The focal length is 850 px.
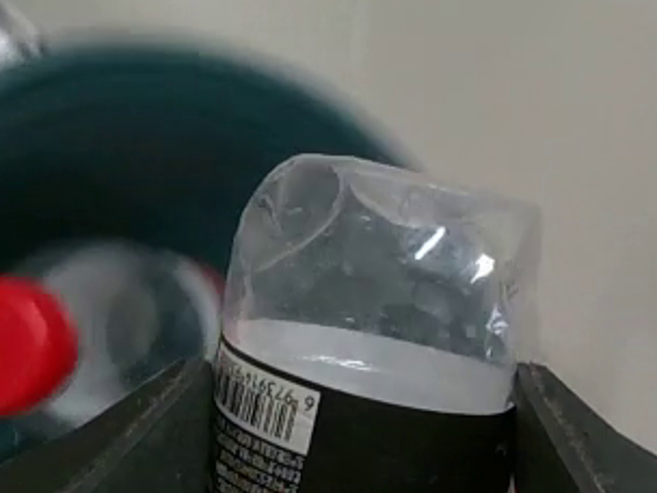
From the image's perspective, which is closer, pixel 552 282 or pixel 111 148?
pixel 111 148

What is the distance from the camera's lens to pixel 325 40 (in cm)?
58.2

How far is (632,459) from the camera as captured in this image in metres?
0.09

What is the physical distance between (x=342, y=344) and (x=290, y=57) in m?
0.49

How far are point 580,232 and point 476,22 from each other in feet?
0.56

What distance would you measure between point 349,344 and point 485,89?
46.0cm

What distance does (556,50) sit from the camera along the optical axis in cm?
52.6

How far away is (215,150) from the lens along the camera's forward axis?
1.085 ft

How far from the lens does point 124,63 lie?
11.68 inches

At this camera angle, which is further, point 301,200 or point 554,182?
point 554,182

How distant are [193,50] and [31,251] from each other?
3.66 inches

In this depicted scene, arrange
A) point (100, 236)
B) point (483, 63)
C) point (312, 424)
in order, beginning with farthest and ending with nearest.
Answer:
point (483, 63), point (100, 236), point (312, 424)

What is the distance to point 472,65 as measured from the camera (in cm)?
55.3

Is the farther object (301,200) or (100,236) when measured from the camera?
(100,236)

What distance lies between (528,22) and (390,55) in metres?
0.10

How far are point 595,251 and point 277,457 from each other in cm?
52.1

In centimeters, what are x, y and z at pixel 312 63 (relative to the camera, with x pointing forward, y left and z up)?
(59.6, 1.0, 12.6)

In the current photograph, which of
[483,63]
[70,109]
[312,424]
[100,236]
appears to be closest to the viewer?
[312,424]

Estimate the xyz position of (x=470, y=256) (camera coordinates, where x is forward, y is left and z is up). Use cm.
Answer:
(12.9, -2.2, -0.2)

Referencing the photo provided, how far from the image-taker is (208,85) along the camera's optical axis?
0.32 meters

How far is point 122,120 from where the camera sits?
0.31 meters

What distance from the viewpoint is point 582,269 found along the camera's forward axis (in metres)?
0.62

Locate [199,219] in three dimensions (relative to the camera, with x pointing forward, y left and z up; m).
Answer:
(0.347, 0.051, 0.011)
